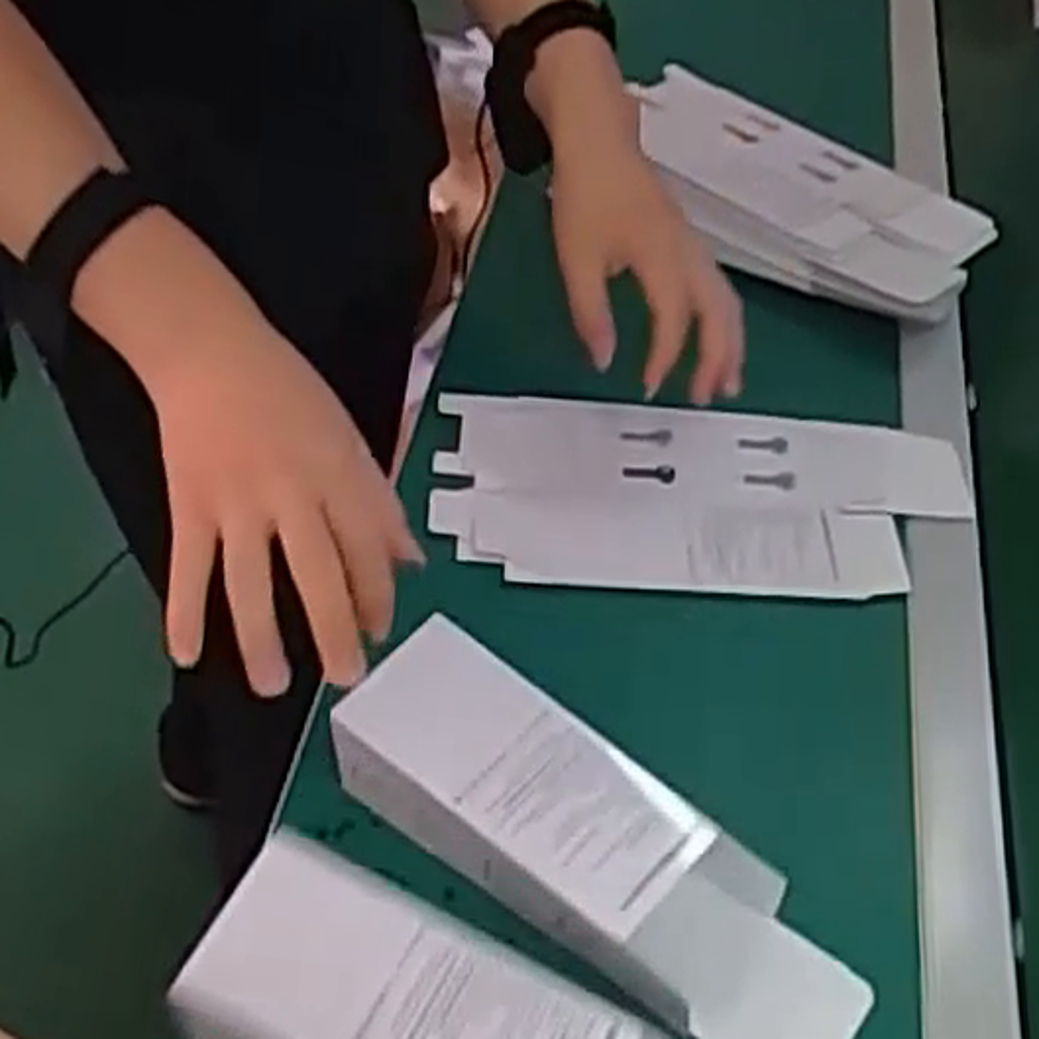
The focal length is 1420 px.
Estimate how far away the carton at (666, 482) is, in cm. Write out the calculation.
Opposite edges: (460, 472), (970, 506)
Physical span ≈ 30.0 cm
Span in the image = √((970 - 460)² + (506 - 472)²) = 511 px
Distance from the camera = focal length · physical span / span in the image = 1420 · 30.0 / 511 = 83.4 cm
